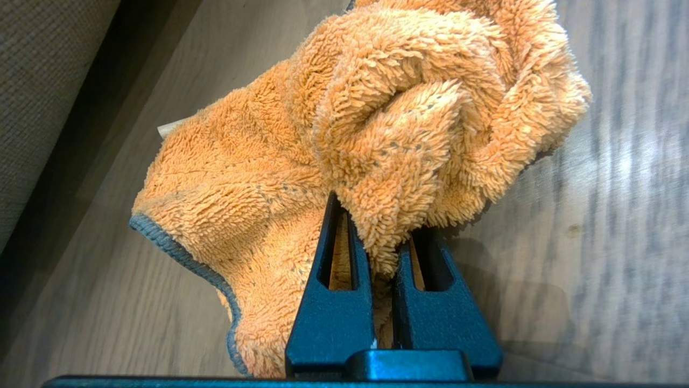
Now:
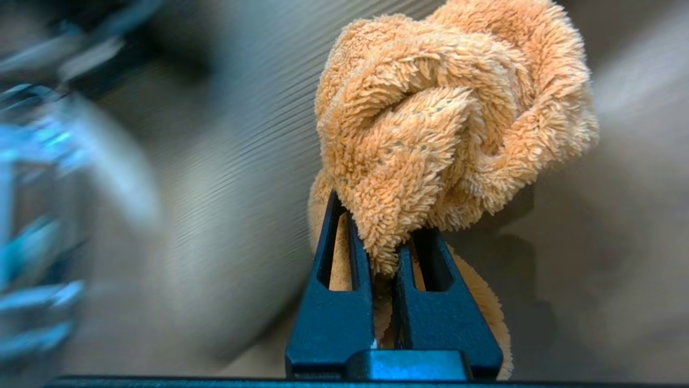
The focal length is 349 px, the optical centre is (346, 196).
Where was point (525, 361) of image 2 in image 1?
out of view
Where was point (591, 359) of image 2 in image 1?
out of view
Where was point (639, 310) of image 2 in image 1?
out of view
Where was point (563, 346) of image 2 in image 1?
out of view
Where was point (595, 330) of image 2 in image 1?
out of view
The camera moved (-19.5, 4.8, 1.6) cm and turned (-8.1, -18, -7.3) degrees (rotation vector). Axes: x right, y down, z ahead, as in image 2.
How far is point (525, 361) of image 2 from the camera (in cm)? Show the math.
Match in image 1: out of view, so can't triangulate
Depth ≈ 21.8 cm
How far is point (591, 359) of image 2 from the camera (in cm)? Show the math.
Match in image 1: out of view, so can't triangulate
Depth ≈ 19.4 cm
